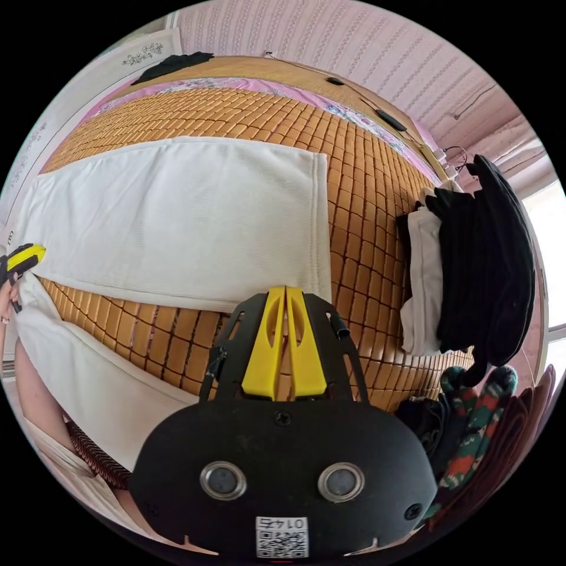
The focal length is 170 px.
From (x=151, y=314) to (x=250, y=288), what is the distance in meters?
0.108

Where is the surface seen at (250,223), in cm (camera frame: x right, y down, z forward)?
(-3.7, -7.0, 16.6)

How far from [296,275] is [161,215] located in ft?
0.549

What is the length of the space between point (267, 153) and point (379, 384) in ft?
1.135

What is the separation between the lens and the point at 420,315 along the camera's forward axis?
159 millimetres

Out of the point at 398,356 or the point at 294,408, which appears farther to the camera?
the point at 398,356

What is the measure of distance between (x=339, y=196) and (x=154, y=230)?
240 mm

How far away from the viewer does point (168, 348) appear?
13.4cm

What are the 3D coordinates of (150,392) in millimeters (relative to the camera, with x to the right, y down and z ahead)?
(-130, 100, 110)

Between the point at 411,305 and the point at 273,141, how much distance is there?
1.015 ft

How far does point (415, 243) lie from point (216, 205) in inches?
10.02

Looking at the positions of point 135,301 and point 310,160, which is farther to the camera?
point 310,160

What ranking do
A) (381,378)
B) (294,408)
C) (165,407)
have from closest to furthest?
(294,408), (165,407), (381,378)

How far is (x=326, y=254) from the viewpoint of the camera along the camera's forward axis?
18.2 cm

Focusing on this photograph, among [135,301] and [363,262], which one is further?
[363,262]

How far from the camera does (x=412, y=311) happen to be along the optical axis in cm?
16.6

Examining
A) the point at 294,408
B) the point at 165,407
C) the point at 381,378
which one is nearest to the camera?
the point at 294,408

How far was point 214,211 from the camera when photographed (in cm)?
15.9

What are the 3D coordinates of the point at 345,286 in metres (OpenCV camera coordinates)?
(0.070, -0.004, 0.184)

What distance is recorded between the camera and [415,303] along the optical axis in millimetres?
165

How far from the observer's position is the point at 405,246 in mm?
219

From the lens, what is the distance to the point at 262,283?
161mm

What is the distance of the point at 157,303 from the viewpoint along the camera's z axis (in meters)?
0.136
